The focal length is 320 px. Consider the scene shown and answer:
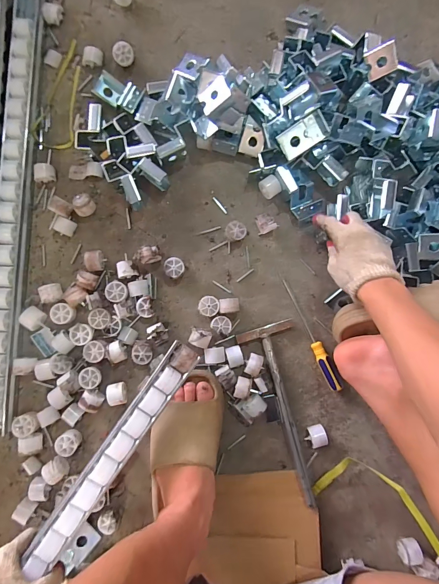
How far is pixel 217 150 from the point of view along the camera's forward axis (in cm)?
57.2

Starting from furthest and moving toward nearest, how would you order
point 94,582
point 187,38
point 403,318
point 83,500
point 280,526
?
point 187,38 > point 280,526 > point 83,500 > point 403,318 > point 94,582

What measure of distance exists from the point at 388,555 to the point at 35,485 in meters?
0.602

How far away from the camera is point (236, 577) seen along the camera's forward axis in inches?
20.00

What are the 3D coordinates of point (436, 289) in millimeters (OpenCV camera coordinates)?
(327, -3, 483)

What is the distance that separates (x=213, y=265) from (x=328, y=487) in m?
0.430

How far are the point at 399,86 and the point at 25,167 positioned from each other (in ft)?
2.086

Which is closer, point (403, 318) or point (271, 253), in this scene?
point (403, 318)

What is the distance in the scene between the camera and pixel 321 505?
0.545 meters

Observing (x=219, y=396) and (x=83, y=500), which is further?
(x=219, y=396)

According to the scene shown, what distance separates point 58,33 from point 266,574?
99.9 cm

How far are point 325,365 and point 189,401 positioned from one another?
0.772 feet

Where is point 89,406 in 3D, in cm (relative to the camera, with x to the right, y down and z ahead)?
(-21.1, 18.6, 51.9)

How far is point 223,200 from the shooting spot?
582 mm

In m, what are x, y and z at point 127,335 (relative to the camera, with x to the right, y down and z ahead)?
(-0.159, 0.076, 0.551)

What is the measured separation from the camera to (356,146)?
1.781ft

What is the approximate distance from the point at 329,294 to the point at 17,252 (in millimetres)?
536

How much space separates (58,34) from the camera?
1.936 ft

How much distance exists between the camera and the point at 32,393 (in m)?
0.551

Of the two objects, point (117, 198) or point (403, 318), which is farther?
point (117, 198)

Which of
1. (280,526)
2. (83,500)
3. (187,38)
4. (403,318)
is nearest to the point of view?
(403,318)

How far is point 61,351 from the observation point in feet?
1.756

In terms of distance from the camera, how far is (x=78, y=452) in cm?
54.4
